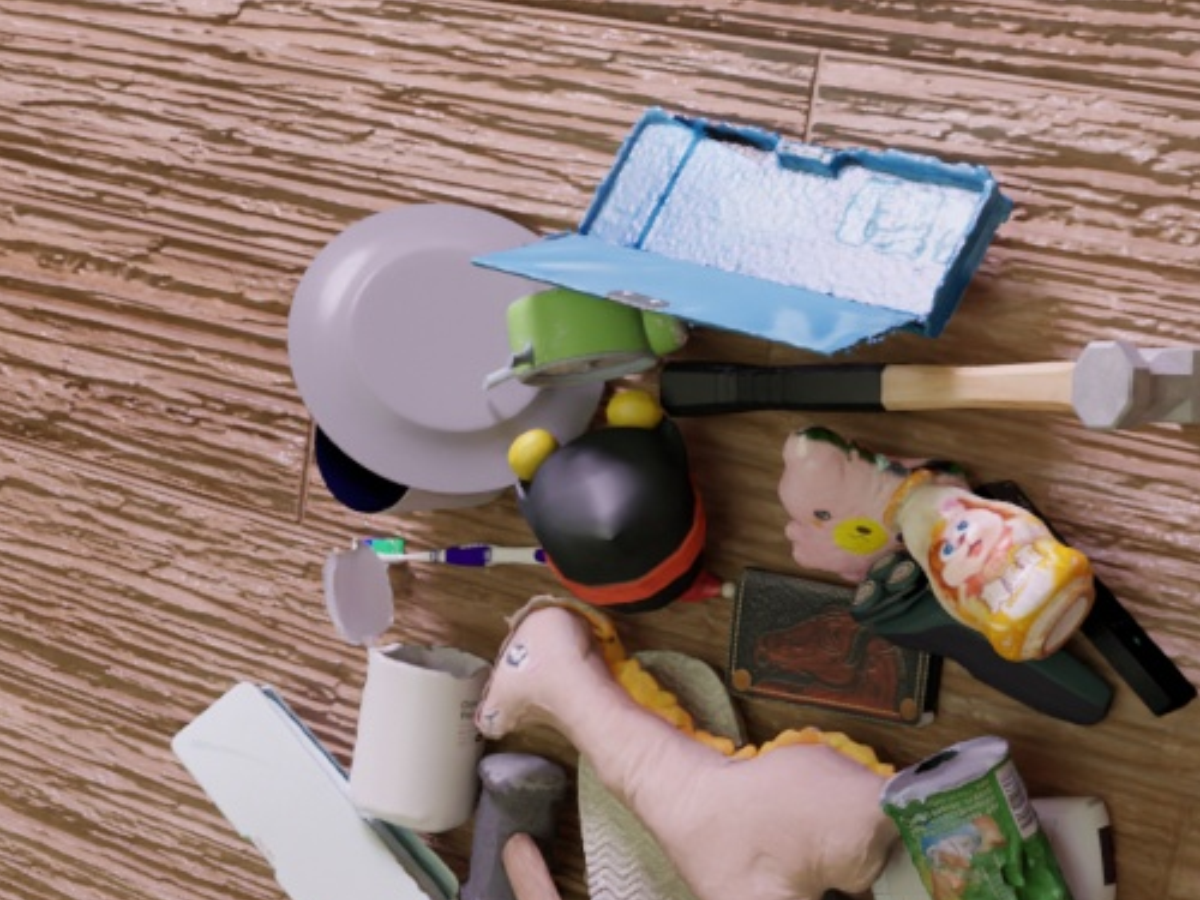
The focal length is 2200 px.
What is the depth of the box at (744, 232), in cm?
113.0
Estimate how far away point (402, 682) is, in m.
1.28
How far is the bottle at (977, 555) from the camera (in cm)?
108.7
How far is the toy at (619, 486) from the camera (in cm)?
121.5
